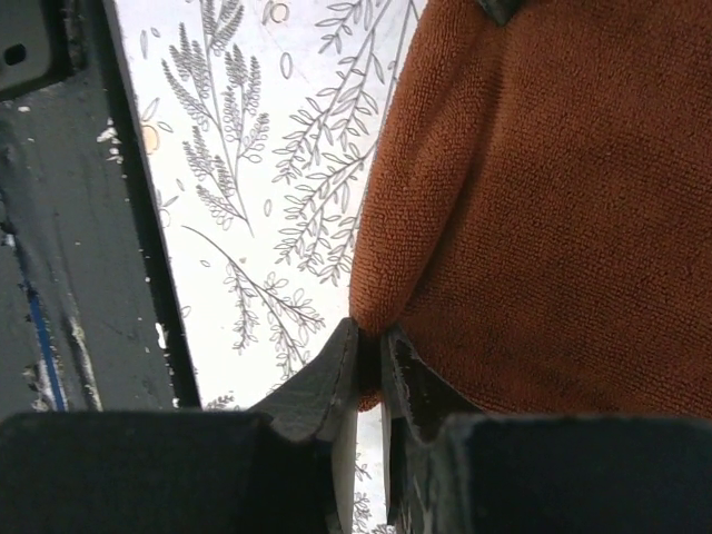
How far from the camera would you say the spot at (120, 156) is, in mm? 186 mm.
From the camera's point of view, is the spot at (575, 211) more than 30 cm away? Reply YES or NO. NO.
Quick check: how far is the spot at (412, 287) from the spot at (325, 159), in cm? 5.7 cm.
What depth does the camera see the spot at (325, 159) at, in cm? 16.1 cm.
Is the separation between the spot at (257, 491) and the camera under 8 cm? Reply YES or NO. YES.
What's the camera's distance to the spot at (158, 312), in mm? 191 mm.
